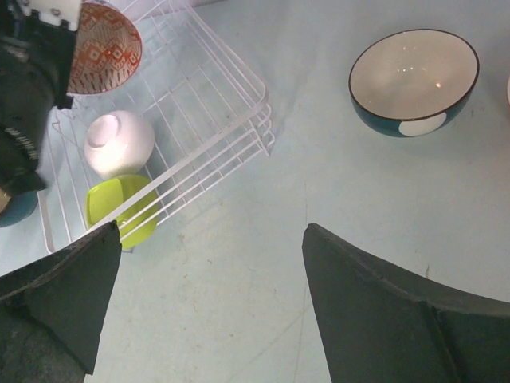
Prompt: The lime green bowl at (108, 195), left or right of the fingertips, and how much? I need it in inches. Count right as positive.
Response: -5.3

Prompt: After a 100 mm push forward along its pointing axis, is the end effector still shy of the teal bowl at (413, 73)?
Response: Yep

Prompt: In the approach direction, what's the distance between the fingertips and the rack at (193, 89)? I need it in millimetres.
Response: 397

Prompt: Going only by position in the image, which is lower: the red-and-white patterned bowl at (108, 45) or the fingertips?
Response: The fingertips

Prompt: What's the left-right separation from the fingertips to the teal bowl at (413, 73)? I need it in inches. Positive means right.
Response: +8.8

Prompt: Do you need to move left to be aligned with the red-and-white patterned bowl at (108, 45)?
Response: Yep

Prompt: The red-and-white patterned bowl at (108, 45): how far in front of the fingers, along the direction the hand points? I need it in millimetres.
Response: 303

